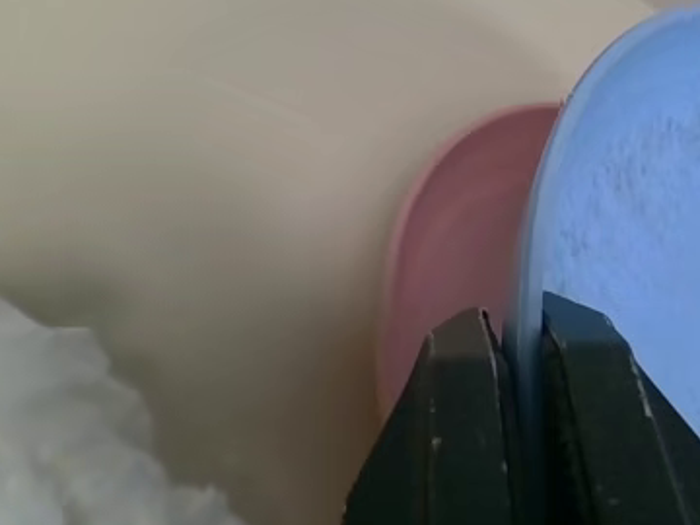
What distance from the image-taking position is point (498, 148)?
0.229m

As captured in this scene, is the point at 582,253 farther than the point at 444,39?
No

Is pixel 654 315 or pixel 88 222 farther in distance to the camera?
pixel 88 222

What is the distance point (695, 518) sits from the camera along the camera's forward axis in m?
0.059

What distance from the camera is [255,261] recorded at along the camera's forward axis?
0.183m

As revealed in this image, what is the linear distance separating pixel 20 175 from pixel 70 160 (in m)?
0.012

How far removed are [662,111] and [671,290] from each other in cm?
3.6

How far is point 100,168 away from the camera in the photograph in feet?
0.590

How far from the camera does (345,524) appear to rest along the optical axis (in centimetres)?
6.2

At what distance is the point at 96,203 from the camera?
0.173 metres

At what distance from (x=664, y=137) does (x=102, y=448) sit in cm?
11.8

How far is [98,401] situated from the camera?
0.467 feet

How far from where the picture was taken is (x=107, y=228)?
17.1 centimetres

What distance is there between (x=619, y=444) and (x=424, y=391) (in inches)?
0.72

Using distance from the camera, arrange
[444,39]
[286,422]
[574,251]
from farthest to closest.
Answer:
1. [444,39]
2. [286,422]
3. [574,251]

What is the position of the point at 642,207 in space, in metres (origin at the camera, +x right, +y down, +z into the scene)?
(0.054, -0.010, 0.137)

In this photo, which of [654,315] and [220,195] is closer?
[654,315]

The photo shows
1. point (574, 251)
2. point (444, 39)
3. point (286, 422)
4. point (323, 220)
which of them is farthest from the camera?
point (444, 39)

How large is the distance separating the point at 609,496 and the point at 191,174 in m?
0.148

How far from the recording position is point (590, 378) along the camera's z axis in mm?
71

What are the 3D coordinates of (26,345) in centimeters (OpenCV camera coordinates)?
(-5.7, 1.5, 14.1)

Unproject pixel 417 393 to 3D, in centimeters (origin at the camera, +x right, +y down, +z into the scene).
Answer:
(0.6, 1.2, 7.2)

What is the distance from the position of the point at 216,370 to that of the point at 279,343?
0.65 inches
